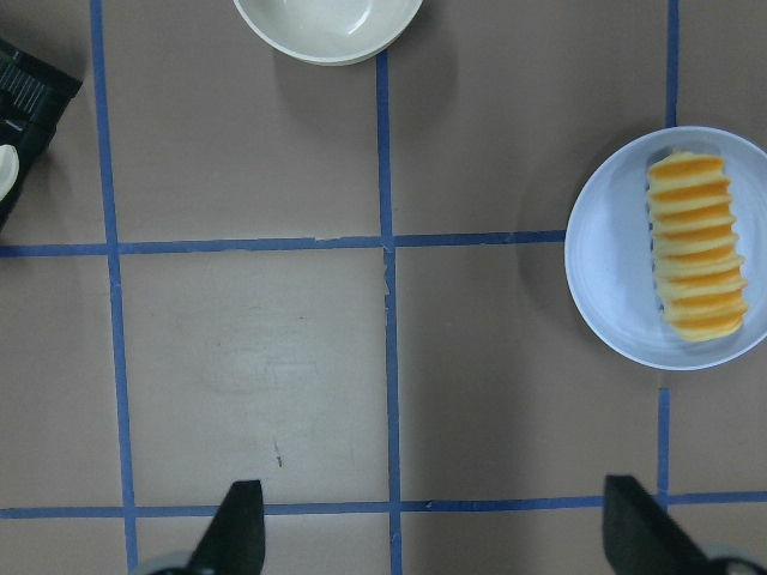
### In the robot's wrist image, does the tool tip move up or down to aim at the bread?
up

### What's the approach distance from the fingertips to the bread? I need it in m. A rough figure will do. Leave out the unit.
0.29

### Lateral shift needed to align the end effector with the bread? I need it in m. A rough figure will do. Leave out the unit. Use signs: + is right.
0.23

